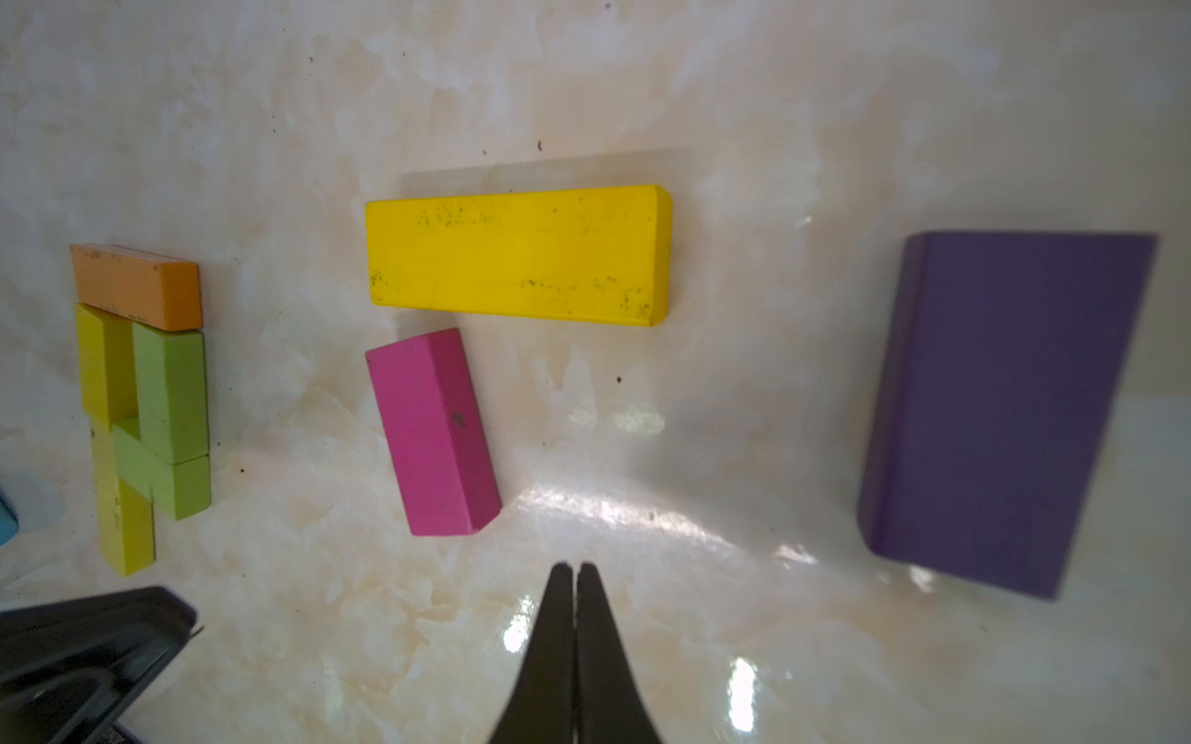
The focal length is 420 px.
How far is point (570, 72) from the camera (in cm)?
11.4
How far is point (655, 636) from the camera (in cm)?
12.7
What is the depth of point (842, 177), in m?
0.093
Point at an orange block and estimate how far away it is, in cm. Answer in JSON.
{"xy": [135, 284], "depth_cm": 19.3}
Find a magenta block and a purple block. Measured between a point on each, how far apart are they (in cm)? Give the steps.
Magenta block: at (432, 431), depth ~ 13.2 cm
Purple block: at (1005, 407), depth ~ 7.5 cm
Difference across the image ~ 12.6 cm
Depth difference = 13.2 - 7.5 = 5.7 cm
Distance = sqrt(difference across the image**2 + depth difference**2) = sqrt(12.6**2 + 5.7**2) = 13.8 cm
